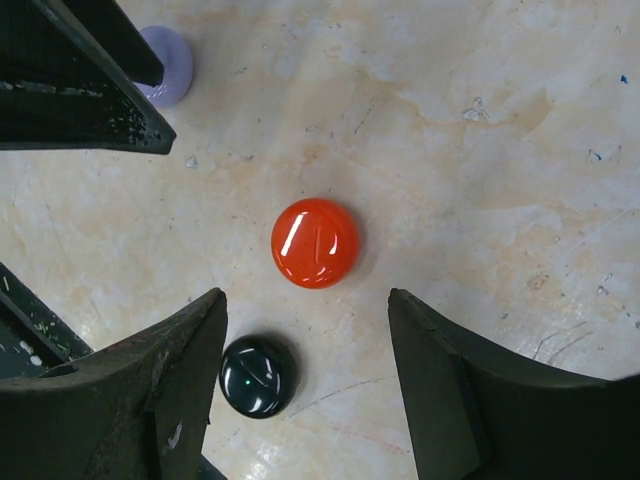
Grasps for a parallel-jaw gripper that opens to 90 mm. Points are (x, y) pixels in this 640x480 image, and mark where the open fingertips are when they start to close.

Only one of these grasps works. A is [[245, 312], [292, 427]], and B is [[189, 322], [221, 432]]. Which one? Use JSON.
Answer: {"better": "A", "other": "misses"}

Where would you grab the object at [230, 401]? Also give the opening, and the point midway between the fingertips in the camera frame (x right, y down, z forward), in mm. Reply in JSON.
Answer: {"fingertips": [[233, 320], [298, 421]], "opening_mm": 71, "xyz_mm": [-33, 76, 234]}

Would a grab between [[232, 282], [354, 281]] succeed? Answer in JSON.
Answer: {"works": false, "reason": "slips"}

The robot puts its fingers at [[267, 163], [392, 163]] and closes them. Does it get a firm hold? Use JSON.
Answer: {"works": false, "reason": "misses"}

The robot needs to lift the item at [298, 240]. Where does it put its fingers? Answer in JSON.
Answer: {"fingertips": [[314, 179], [326, 305]]}

